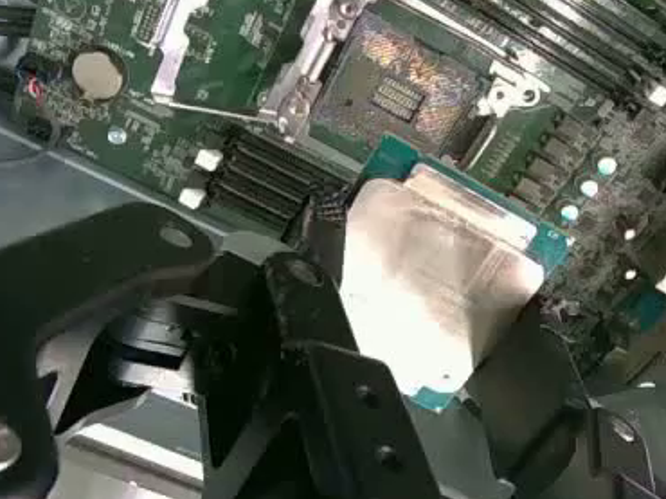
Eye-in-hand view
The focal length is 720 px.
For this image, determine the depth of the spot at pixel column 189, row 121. 319 millimetres
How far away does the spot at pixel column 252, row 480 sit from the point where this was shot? 90 millimetres
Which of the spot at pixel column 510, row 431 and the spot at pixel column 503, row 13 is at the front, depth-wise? the spot at pixel column 510, row 431
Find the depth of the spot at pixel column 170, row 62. 259 millimetres
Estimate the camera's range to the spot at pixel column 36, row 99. 317 millimetres
